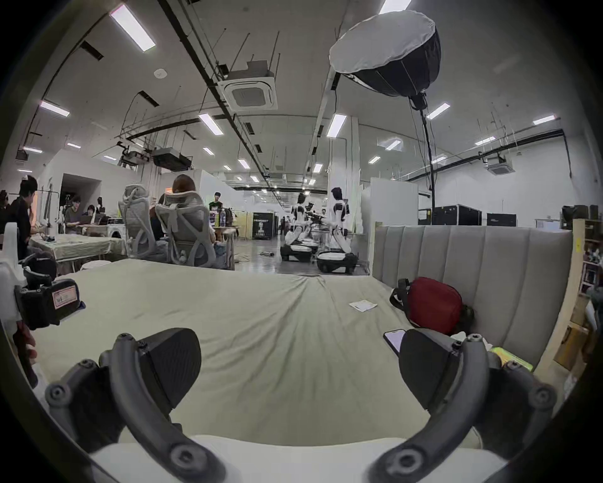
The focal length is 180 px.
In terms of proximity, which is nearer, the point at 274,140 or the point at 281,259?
the point at 281,259

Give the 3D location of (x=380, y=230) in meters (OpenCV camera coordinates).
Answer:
(0.504, -0.071, 1.077)

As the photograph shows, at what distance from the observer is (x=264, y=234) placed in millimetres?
7115

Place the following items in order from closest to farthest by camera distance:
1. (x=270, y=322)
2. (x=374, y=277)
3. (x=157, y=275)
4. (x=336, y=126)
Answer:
(x=270, y=322) < (x=157, y=275) < (x=374, y=277) < (x=336, y=126)

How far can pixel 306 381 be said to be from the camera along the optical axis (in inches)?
11.75

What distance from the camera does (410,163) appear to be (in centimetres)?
632.3

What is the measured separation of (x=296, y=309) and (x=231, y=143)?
7444mm

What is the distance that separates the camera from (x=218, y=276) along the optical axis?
96.3 centimetres

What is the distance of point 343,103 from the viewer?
4.587m

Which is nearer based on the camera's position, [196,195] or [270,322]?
[270,322]

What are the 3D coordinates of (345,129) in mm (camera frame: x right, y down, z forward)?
(1627, -4144, 5660)

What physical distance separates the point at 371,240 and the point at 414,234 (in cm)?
245.4

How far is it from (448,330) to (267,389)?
1.726 ft

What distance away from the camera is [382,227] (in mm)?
1047

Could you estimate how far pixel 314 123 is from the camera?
5691 millimetres

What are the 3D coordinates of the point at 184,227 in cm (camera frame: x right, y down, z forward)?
(-91.0, -10.8, 120.4)

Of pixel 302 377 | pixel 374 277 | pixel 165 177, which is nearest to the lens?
pixel 302 377

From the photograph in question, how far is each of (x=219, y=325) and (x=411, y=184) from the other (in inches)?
143.44

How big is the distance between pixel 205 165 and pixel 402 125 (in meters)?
8.042

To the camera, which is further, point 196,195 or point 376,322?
point 196,195

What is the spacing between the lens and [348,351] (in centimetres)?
40.1

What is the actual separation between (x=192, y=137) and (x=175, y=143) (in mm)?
729

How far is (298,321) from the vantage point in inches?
21.92
